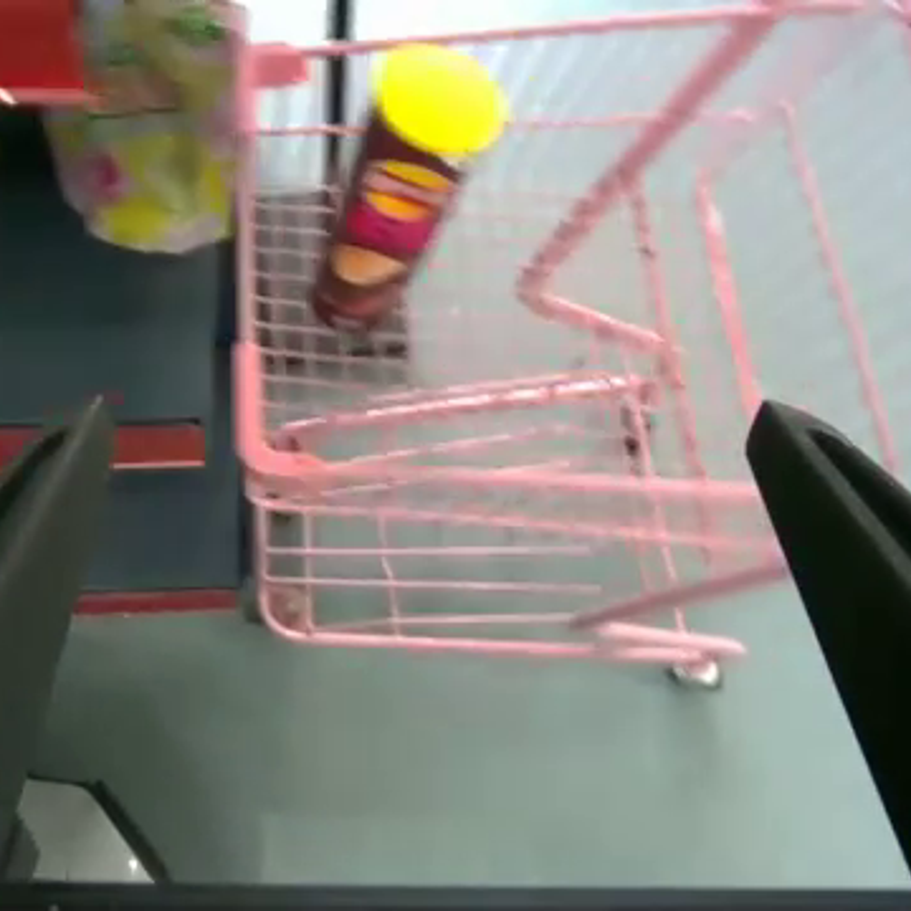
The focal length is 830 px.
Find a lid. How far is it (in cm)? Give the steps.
Position in the image: (444, 102)
Endpoints: (379, 69), (499, 129)
Size in the image = √((499 - 379)² + (129 - 69)²) = 134 px
Actual size ≈ 6.9 cm
Depth = focal length × actual size / size in the image = 830 × 6.9 / 134 = 42.7 cm
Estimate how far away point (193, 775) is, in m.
1.063
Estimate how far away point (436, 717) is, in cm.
110.3
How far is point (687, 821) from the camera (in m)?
1.095
